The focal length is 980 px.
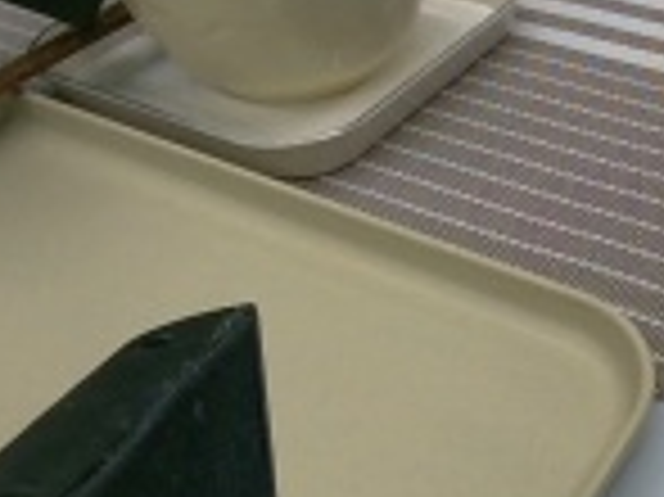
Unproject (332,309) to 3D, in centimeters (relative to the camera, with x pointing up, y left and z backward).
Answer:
(-1.7, -0.1, -28.5)

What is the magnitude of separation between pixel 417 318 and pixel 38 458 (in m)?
0.206

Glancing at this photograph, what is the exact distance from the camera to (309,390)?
0.262 metres

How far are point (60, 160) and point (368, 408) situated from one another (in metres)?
0.166

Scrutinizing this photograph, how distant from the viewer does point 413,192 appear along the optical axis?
32.5 cm

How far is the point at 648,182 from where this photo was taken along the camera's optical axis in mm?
308

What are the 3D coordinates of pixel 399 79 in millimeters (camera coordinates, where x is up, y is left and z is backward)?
(63, -27, -372)

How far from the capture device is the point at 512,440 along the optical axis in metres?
0.236

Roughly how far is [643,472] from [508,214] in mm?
108

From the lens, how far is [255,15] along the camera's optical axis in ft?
1.079

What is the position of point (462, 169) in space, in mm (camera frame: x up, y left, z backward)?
(26, -45, -330)

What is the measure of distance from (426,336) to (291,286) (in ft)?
0.152

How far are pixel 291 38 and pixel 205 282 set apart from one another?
0.293 feet

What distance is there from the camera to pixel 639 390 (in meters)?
0.227

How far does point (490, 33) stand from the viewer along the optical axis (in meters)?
0.380

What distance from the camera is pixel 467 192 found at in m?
0.321

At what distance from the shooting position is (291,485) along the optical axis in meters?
0.239
